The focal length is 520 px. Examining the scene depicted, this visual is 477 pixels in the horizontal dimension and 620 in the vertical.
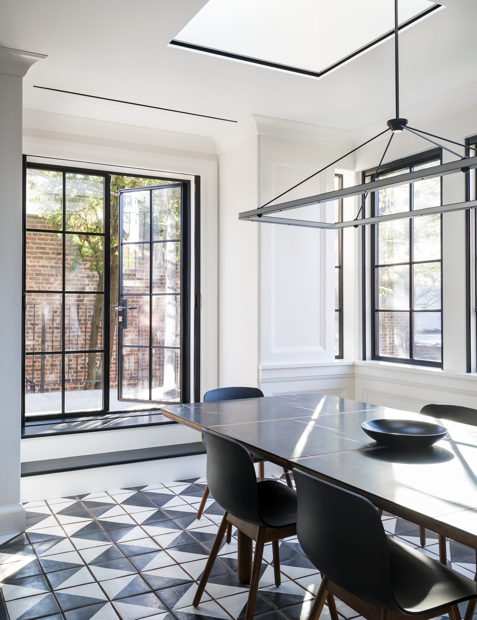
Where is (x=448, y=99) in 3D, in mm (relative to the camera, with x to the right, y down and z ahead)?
(1574, -1576, 3926)

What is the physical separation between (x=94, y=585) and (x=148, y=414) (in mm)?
2356

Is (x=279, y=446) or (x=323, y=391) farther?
(x=323, y=391)

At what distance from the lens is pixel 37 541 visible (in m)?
3.23

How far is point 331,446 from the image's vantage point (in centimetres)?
228

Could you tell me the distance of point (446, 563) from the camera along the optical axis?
9.21 ft

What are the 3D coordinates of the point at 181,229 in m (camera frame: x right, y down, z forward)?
(-0.55, -0.78, 5.11)

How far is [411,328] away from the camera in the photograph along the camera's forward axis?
447cm

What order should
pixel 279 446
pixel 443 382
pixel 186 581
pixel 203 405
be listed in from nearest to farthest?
pixel 279 446, pixel 186 581, pixel 203 405, pixel 443 382

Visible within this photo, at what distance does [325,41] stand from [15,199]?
90.2 inches

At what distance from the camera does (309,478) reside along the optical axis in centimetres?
170

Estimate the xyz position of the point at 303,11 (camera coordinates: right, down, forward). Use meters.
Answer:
(0.43, -1.99, 3.49)

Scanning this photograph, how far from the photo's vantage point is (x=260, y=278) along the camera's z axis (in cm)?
446

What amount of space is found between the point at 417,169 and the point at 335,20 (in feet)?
5.07

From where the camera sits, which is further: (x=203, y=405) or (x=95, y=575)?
(x=203, y=405)

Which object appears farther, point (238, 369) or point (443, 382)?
point (238, 369)

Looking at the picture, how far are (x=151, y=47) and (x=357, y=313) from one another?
292 cm

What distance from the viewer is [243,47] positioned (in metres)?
3.35

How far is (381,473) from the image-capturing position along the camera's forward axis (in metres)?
1.89

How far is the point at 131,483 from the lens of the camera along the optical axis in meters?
4.28

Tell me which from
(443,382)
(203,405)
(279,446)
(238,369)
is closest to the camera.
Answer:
(279,446)

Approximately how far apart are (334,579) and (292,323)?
306 centimetres

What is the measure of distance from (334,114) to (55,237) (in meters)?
2.62
